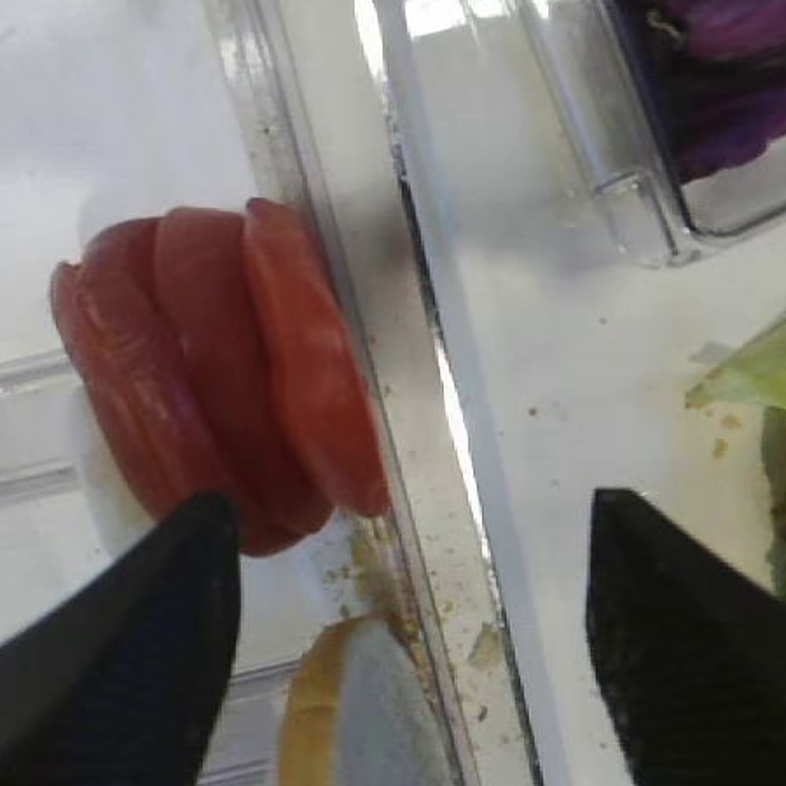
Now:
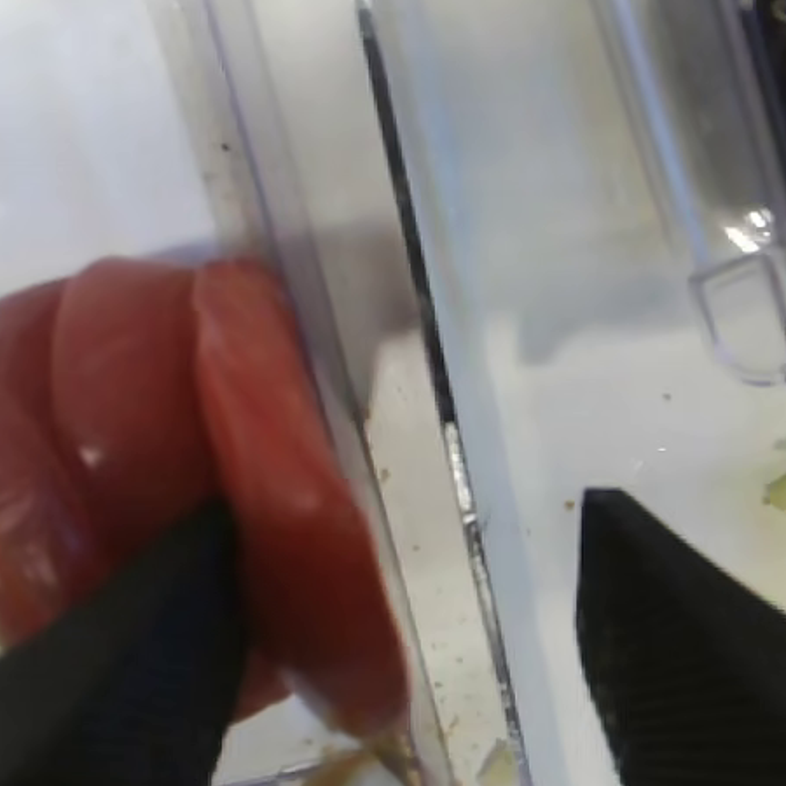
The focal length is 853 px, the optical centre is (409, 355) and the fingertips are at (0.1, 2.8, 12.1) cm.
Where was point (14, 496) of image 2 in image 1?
[134, 338]
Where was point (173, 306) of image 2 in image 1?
[234, 240]
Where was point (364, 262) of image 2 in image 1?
[368, 218]
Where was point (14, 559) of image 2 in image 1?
[135, 382]
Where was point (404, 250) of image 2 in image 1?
[398, 190]
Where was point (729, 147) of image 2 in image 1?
[624, 119]
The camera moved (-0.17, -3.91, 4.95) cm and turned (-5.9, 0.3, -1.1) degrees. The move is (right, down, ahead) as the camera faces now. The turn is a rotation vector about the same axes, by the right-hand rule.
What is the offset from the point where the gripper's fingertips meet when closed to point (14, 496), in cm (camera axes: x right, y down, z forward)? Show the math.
In image 1: (134, 338)
Lens distortion: small
Corrected for the turn = (134, 338) rotated by (5.9, -0.3, 1.1) degrees = (128, 244)
Disparity in y = 244 - 496 = -252 px
Pixels from centre = 244 - 355 = -111 px
Depth = (focal length * move down - pixels from centre * move ahead) / disparity = (853 * (-3.91) - (-111) * 4.95) / (-252) = (-3335.23 - (-549.45)) / (-252) = -2785.78 / (-252) = 11.1 cm
Right of the camera = (x - centre x) * depth / focal length = (14 - 409) * 11.1 / 853 = -5.1 cm
Down from the camera = (y - centre y) * depth / focal length = (496 - 355) * 11.1 / 853 = 1.8 cm
From the fingertips = (right, down, depth) - fingertips = (-5.1, 1.8, 11.1) - (0.1, 2.8, 12.1) = (-5.2, -1.0, -1.0) cm
Between the fingers? no
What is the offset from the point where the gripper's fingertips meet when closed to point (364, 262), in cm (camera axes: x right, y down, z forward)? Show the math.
In image 1: (368, 218)
Lens distortion: small
Corrected for the turn = (368, 218) rotated by (5.9, -0.3, 1.1) degrees = (366, 125)
Disparity in y = 125 - 262 = -137 px
Pixels from centre = 125 - 355 = -230 px
Depth = (focal length * move down - pixels from centre * move ahead) / disparity = (853 * (-3.91) - (-230) * 4.95) / (-137) = (-3335.23 - (-1138.5)) / (-137) = -2196.73 / (-137) = 16.0 cm
Right of the camera = (x - centre x) * depth / focal length = (364 - 409) * 16.0 / 853 = -0.8 cm
Down from the camera = (y - centre y) * depth / focal length = (262 - 355) * 16.0 / 853 = -1.7 cm
From the fingertips = (right, down, depth) - fingertips = (-0.8, -1.7, 16.0) - (0.1, 2.8, 12.1) = (-0.9, -4.5, 3.9) cm
Between the fingers? no
